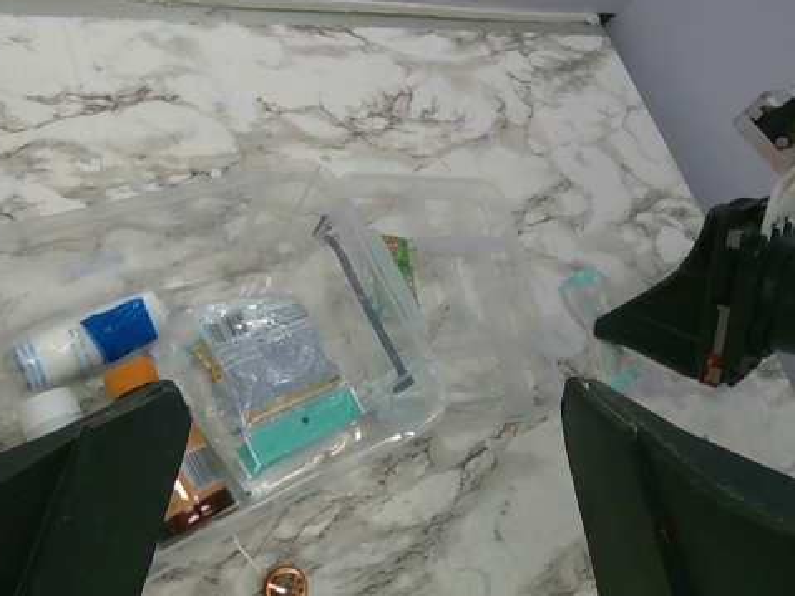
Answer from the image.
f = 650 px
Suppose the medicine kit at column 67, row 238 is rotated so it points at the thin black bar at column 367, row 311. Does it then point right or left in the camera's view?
Right.
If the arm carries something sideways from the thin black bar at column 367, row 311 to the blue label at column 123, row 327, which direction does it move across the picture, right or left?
Left.
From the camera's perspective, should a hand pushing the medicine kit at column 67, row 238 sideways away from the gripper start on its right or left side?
Right.
